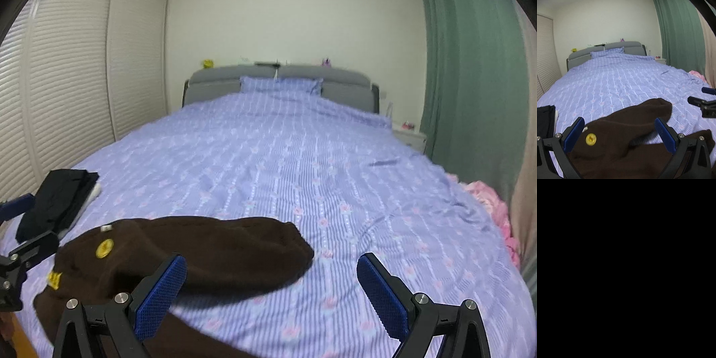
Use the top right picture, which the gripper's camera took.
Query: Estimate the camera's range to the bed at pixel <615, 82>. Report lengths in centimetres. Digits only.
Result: 64.2
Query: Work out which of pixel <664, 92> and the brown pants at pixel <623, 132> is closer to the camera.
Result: brown pants at pixel <623, 132>
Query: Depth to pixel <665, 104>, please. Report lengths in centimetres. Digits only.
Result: 35.6
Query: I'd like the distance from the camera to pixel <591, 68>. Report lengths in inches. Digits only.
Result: 45.8
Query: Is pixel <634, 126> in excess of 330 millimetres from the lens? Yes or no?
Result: No
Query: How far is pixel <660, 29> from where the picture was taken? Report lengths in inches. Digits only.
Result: 70.0
